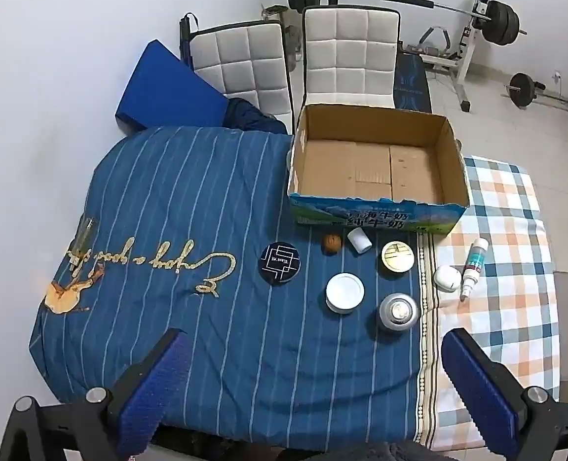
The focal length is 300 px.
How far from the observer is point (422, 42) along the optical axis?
1.76 meters

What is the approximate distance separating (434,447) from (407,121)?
658 millimetres

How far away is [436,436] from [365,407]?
142 mm

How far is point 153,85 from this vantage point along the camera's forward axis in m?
0.79

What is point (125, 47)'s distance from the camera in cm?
66.4

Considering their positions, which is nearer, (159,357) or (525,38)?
(159,357)

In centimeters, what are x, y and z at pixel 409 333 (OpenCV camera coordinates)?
(21.8, 18.1, 48.2)

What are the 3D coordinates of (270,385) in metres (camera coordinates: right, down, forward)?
(-0.028, 0.260, 0.467)

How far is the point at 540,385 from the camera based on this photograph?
37.6 cm

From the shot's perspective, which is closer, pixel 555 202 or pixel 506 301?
pixel 506 301

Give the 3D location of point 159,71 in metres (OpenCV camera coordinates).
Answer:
(-0.395, -0.490, 0.794)

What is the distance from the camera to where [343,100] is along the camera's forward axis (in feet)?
3.96

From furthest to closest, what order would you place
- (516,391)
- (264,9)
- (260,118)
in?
(264,9) > (260,118) > (516,391)

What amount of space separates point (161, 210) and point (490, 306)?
71.7cm

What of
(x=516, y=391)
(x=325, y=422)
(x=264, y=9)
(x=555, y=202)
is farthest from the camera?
(x=264, y=9)

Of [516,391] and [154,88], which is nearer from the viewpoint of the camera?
[516,391]

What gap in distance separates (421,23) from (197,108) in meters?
1.78

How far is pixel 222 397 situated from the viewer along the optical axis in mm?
462

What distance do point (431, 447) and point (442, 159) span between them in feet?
1.95

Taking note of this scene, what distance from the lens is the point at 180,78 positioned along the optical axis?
87.2 centimetres

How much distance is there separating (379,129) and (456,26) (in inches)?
72.26

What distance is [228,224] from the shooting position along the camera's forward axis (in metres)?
0.62

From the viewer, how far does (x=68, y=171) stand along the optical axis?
1.924ft
